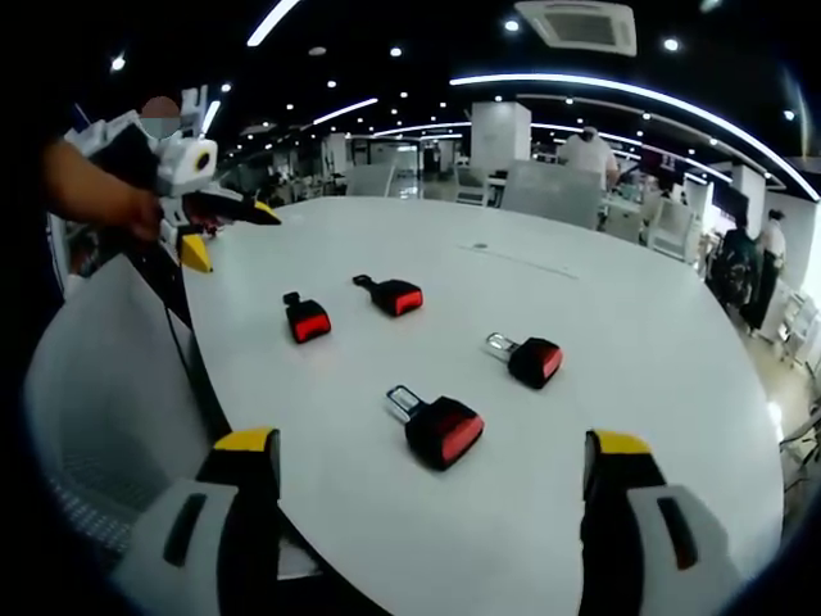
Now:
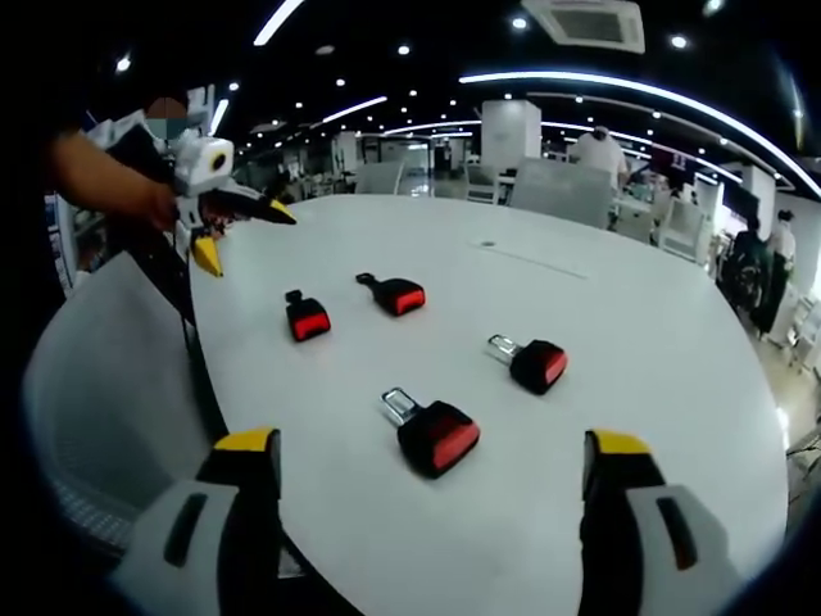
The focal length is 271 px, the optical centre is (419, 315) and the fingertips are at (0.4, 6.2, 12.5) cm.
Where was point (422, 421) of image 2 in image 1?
[428, 417]
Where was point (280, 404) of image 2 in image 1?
[282, 404]
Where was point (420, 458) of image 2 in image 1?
[427, 452]
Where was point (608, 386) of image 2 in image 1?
[602, 381]
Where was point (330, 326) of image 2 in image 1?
[330, 327]
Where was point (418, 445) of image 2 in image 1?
[426, 440]
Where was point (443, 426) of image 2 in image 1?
[449, 421]
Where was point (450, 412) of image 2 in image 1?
[456, 407]
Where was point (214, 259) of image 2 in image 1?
[204, 256]
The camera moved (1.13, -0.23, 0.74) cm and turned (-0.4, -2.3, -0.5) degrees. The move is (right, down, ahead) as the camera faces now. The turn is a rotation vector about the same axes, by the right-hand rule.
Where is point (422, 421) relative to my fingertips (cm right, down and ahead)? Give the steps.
Same point in image 1: (428, 417)
Lens distortion: small
Corrected for the turn = (428, 417) rotated by (0.4, 2.3, 0.5) degrees = (438, 415)
Shift in x = 438 - 422 = 16 px
Pixels from centre = 438 - 419 = 19 px
Depth = (focal length * move right - pixels from centre * move ahead) / shift = (271 * 1.13 - 19 * 0.74) / 16 = (306.23 - 14.06) / 16 = 292.17 / 16 = 18.3 cm
Right of the camera ~ 0.2 cm
Down from the camera ~ 7.6 cm
Offset = (right, down, depth) - fingertips = (0.2, 7.6, 18.3) - (0.4, 6.2, 12.5) = (-0.2, 1.4, 5.8) cm
Would closing now pinch that exact spot? no
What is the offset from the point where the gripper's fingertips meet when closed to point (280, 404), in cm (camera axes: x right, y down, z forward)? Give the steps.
Same point in image 1: (282, 404)
Lens distortion: too large to triangulate
Estimated depth ~ 22.6 cm
Right of the camera ~ -13.5 cm
Down from the camera ~ 8.7 cm
Offset = (right, down, depth) - fingertips = (-13.5, 8.7, 22.6) - (0.4, 6.2, 12.5) = (-13.9, 2.5, 10.1) cm
Would closing now pinch that exact spot? no
